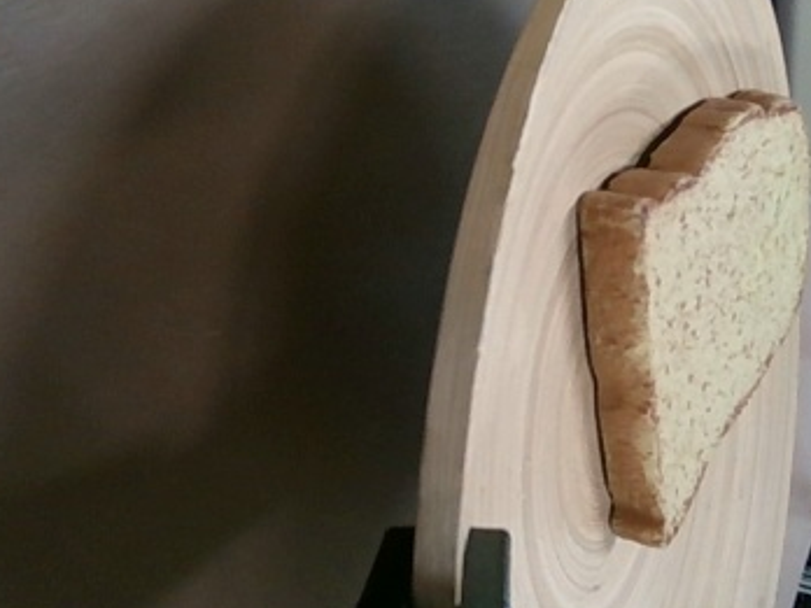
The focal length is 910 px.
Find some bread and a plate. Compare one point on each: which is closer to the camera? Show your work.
Bread: pixel (704, 301), depth ≈ 27.3 cm
Plate: pixel (537, 310), depth ≈ 21.9 cm
Compare the depths: 21.9 < 27.3
Closer: plate
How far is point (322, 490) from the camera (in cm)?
22.7
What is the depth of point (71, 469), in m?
0.16
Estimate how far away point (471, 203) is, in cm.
15.0
